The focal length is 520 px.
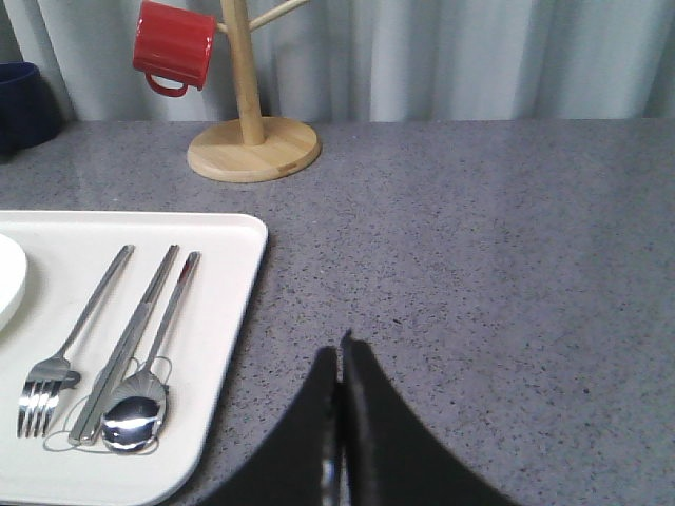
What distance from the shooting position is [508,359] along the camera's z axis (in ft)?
1.125

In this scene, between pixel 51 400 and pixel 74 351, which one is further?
pixel 74 351

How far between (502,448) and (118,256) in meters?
0.327

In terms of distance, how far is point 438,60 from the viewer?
2.030 feet

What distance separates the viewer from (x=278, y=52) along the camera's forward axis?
2.030 ft

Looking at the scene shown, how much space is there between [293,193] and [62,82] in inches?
14.45

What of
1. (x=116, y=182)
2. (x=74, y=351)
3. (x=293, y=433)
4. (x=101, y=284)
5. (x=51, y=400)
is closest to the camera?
(x=293, y=433)

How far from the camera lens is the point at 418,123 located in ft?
2.115

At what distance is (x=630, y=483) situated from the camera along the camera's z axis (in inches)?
10.82

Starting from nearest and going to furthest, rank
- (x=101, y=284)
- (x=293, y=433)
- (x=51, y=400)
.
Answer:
(x=293, y=433), (x=51, y=400), (x=101, y=284)

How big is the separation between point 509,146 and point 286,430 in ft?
1.862

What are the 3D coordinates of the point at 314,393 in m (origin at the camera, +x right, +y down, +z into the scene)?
(-0.003, 0.027, 0.090)

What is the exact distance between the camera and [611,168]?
0.542 meters

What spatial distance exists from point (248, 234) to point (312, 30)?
0.278 m

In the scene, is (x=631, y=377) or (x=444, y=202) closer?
(x=631, y=377)

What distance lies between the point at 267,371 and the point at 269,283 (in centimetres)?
8.8

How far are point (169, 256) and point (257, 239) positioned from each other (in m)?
0.075

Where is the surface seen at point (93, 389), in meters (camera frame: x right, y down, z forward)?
(-0.152, 0.094, 0.331)

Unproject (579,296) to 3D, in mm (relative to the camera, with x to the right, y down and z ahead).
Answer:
(182, 42, 389)

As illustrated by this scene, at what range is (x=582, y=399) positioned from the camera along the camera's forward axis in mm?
317

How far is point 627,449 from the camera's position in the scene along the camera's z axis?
290 mm

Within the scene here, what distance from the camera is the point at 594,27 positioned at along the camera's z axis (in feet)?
1.913

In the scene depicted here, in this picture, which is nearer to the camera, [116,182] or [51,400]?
[51,400]
